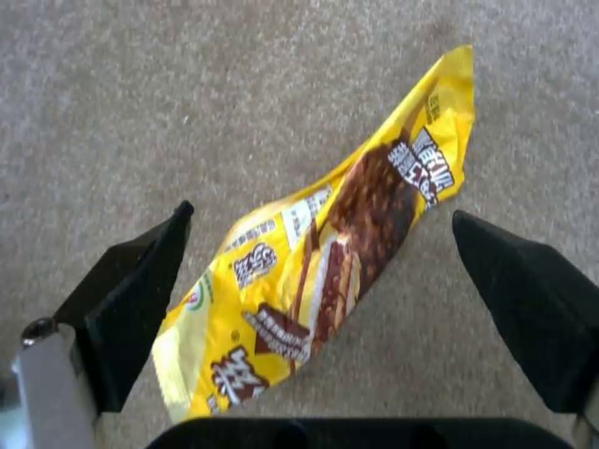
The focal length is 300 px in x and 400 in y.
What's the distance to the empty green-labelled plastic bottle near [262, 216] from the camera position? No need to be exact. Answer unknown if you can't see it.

unknown

Locate a yellow-brown snack wrapper and estimate the distance from the camera (millimetres). Answer unknown if you can't see it.

[325, 262], 167 millimetres

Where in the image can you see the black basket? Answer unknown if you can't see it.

unknown

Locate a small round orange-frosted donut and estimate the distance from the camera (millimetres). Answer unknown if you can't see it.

unknown

